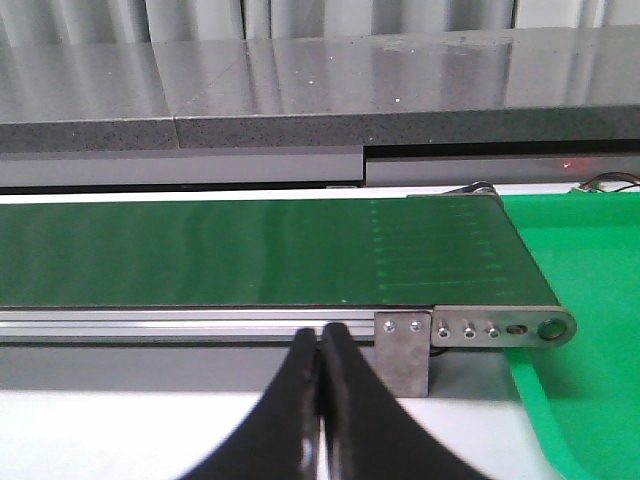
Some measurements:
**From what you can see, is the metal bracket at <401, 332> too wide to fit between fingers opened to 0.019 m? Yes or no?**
Yes

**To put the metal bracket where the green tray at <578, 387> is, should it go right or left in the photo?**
right

